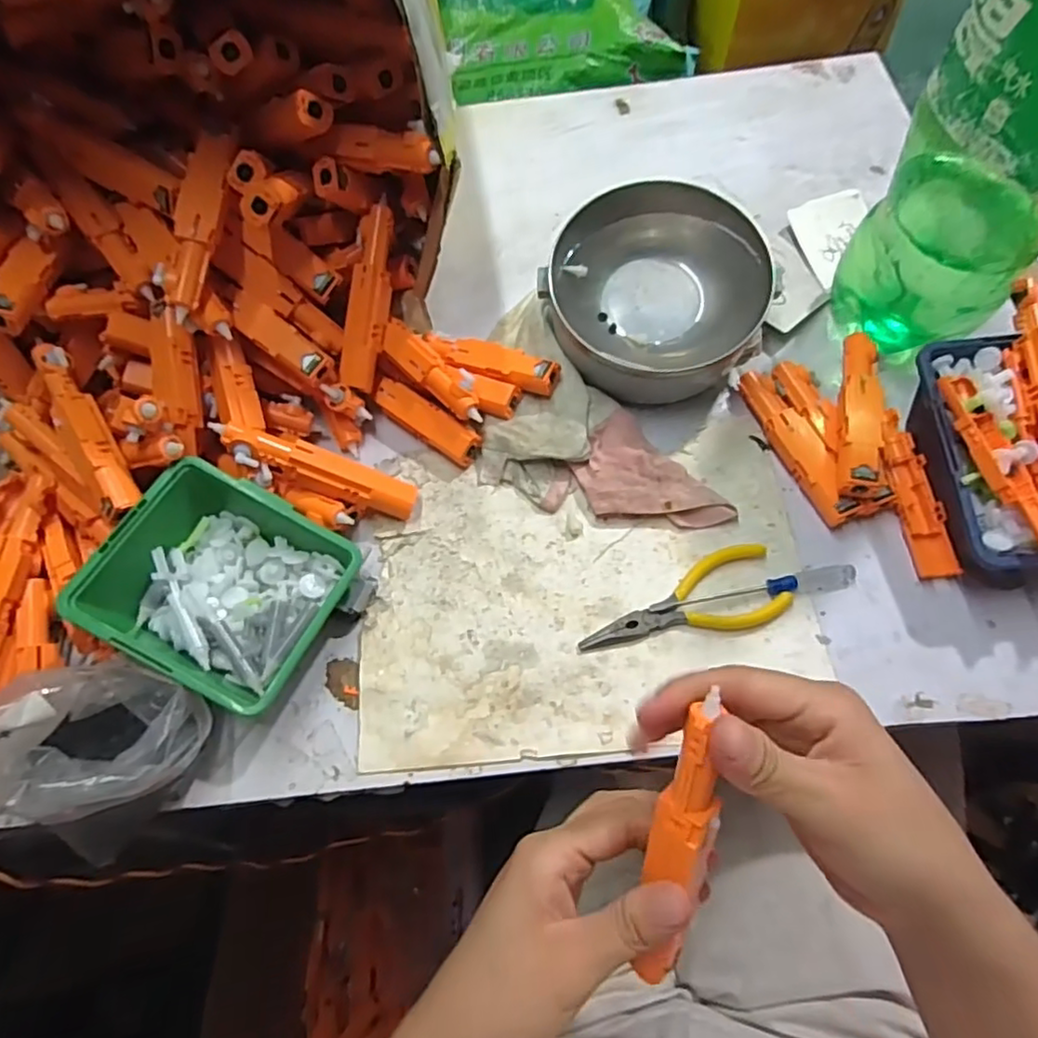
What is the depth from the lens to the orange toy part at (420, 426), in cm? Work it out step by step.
Edge pixels: (376, 387), (472, 452)
Physical size across the line of sight ≈ 8.1 cm
Size in pixels = √((472 - 376)² + (452 - 387)²) = 116 px
Focal length ≈ 630 px
Distance from the camera = focal length × physical size / size in pixels = 630 × 8.1 / 116 = 44.0 cm
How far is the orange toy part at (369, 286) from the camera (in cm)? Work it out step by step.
Edge pixels: (383, 201), (357, 391)
Physical size across the line of sight ≈ 13.0 cm
Size in pixels = √((383 - 357)² + (391 - 201)²) = 192 px
Distance from the camera = focal length × physical size / size in pixels = 630 × 13.0 / 192 = 42.7 cm
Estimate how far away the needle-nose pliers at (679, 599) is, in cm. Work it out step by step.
Edge pixels: (584, 638), (787, 610)
Physical size across the line of sight ≈ 12.6 cm
Size in pixels = √((787 - 584)² + (638 - 610)²) = 205 px
Distance from the camera = focal length × physical size / size in pixels = 630 × 12.6 / 205 = 38.7 cm
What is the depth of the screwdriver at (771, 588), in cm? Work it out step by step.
Edge pixels: (650, 605), (855, 578)
Physical size across the line of sight ≈ 12.8 cm
Size in pixels = √((855 - 650)² + (605 - 578)²) = 207 px
Distance from the camera = focal length × physical size / size in pixels = 630 × 12.8 / 207 = 39.0 cm
